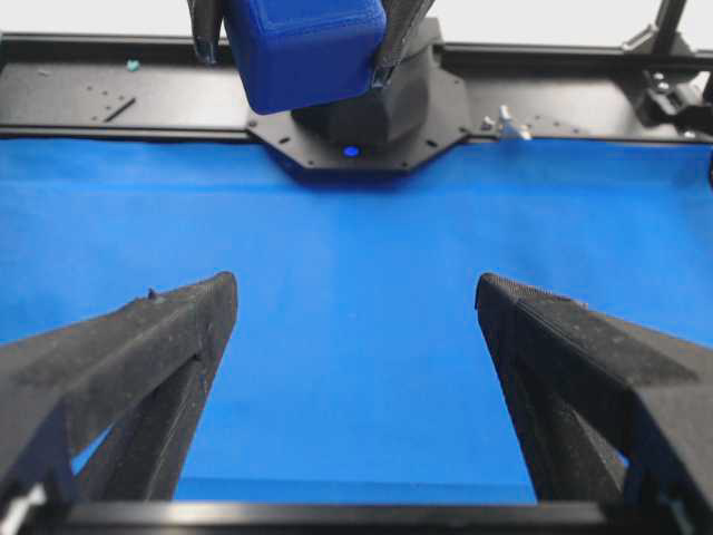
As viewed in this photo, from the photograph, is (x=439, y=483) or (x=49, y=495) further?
(x=439, y=483)

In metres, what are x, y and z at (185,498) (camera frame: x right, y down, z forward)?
(-0.091, 0.136, 0.406)

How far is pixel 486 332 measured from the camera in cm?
15.7

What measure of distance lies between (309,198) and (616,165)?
268 mm

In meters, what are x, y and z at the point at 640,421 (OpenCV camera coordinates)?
(0.037, 0.020, 0.088)

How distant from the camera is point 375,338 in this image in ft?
1.620

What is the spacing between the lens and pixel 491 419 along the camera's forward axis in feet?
1.473

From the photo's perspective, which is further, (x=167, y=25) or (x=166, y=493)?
(x=167, y=25)

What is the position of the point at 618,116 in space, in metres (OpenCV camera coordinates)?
(0.270, -0.144, 0.696)

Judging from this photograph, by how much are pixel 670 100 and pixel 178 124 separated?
482mm

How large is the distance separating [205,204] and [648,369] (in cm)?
52.1

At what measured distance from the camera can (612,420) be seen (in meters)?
0.092

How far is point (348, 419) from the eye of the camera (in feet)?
1.468

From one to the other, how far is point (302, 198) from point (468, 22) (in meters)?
0.367

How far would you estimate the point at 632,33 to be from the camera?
0.789 m

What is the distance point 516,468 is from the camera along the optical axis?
1.393ft

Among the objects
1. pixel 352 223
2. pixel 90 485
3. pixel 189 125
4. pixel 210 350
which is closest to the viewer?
pixel 90 485

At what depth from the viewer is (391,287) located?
1.733 feet

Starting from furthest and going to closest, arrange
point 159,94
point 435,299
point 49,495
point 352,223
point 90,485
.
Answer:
point 159,94, point 352,223, point 435,299, point 90,485, point 49,495

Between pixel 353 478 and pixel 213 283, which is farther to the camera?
pixel 353 478

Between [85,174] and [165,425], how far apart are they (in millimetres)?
526

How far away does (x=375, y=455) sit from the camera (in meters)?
0.430
